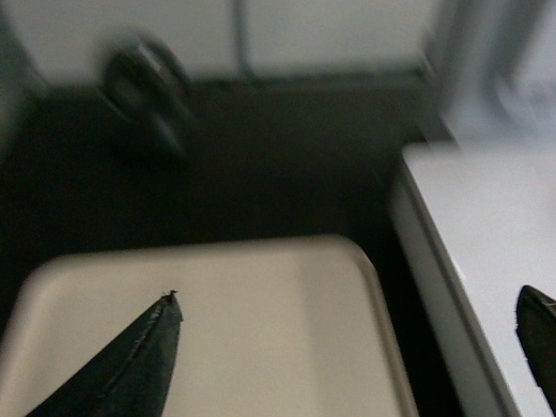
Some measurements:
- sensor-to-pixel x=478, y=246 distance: 30.5cm.
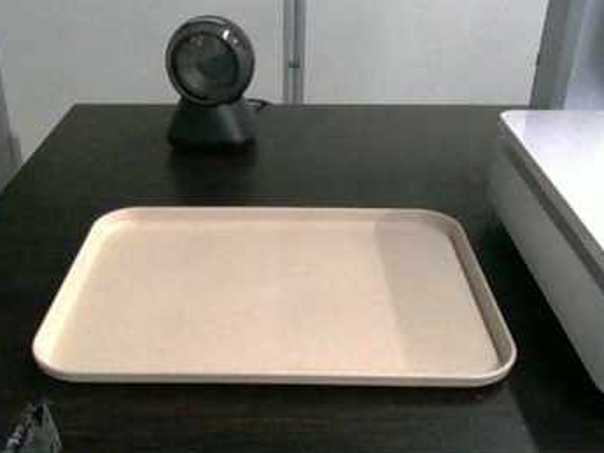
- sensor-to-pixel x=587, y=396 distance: 41.7cm.
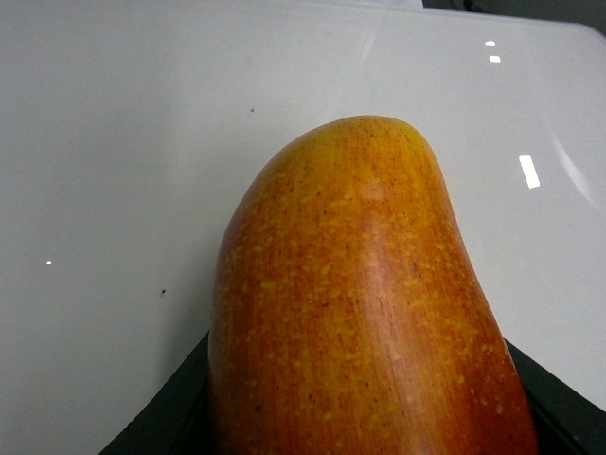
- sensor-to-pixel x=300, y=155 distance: 7.3cm.
